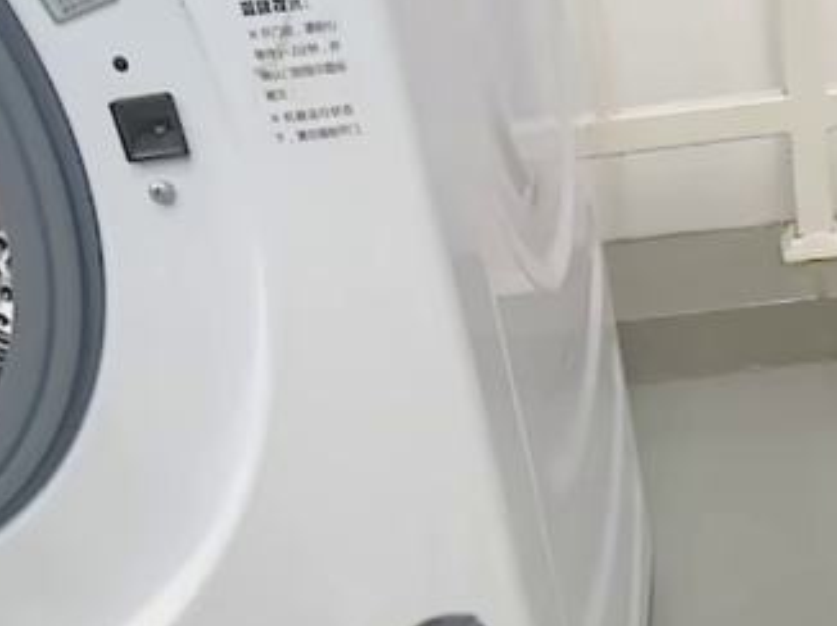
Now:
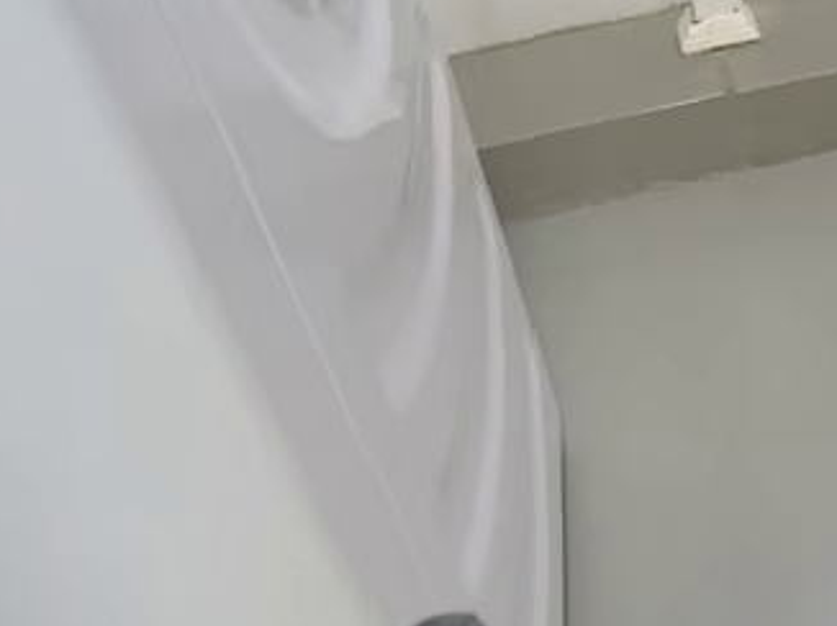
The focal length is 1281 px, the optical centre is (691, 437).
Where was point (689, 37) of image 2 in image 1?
[791, 248]
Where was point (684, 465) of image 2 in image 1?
[753, 600]
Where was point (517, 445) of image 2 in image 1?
[622, 556]
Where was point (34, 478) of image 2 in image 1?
[323, 495]
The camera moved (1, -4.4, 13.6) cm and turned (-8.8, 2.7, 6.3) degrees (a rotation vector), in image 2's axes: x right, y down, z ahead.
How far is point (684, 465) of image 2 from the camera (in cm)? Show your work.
Same point in image 1: (753, 600)
Lens distortion: small
With the camera's turn undone = (753, 600) rotated by (8.8, -2.7, -6.3) degrees = (699, 398)
Disparity in y = 398 - 465 = -67 px
Pixels from centre = 398 - 437 = -39 px
Depth = (focal length · move down - pixels from centre · move ahead) / disparity = (1281 · (-4.4) - (-39) · 13.6) / (-67) = (-5636.4 - (-530.4)) / (-67) = -5106 / (-67) = 76.2 cm
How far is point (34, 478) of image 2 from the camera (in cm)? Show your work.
Same point in image 1: (323, 495)
Lens distortion: small
With the camera's turn undone = (323, 495) rotated by (8.8, -2.7, -6.3) degrees = (254, 342)
Disparity in x = 254 - 34 = 220 px
Pixels from centre = 254 - 691 = -437 px
Depth = (focal length · move right - pixels from centre · move ahead) / disparity = (1281 · 1 - (-437) · 13.6) / 220 = (1281 - (-5943.2)) / 220 = 7224.2 / 220 = 32.8 cm
